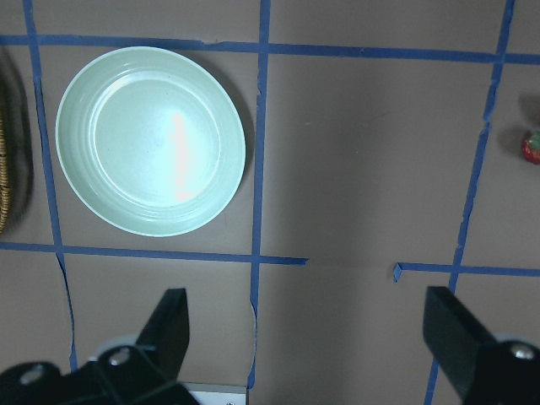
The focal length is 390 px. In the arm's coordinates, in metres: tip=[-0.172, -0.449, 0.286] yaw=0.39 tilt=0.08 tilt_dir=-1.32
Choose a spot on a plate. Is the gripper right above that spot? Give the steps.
Plate: pixel (150, 143)
Spot straight below the gripper: (295, 163)
Error right in the picture ≈ -0.155 m
Error up in the picture ≈ 0.026 m
Picture right, in the arm's axes = (cos(yaw), sin(yaw)) = (cos(0.39), sin(0.39)) = (0.925, 0.380)
Picture up, in the arm's axes = (-sin(yaw), cos(yaw)) = (-0.380, 0.925)
Move = error right × picture right + error up × picture up = -0.155 × (0.925, 0.380) + 0.026 × (-0.380, 0.925) = (-0.153, -0.035) m
Target = tip + move = (-0.172, -0.449) + (-0.153, -0.035) = (-0.325, -0.484) m
Distance to move = √((-0.153)² + (-0.035)²) = 0.157 m
Lined up (within 0.02 m)? 0.157 ≥ 0.02, so no
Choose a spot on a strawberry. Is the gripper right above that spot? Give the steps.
Strawberry: pixel (527, 149)
Spot straight below the gripper: (295, 163)
Error right in the picture ≈ 0.238 m
Error up in the picture ≈ 0.016 m
Picture right, in the arm's axes = (cos(yaw), sin(yaw)) = (cos(0.39), sin(0.39)) = (0.925, 0.380)
Picture up, in the arm's axes = (-sin(yaw), cos(yaw)) = (-0.380, 0.925)
Move = error right × picture right + error up × picture up = 0.238 × (0.925, 0.380) + 0.016 × (-0.380, 0.925) = (0.214, 0.105) m
Target = tip + move = (-0.172, -0.449) + (0.214, 0.105) = (0.042, -0.344) m
Distance to move = √(0.214² + 0.105²) = 0.238 m
Lined up (within 0.02 m)? 0.238 ≥ 0.02, so no
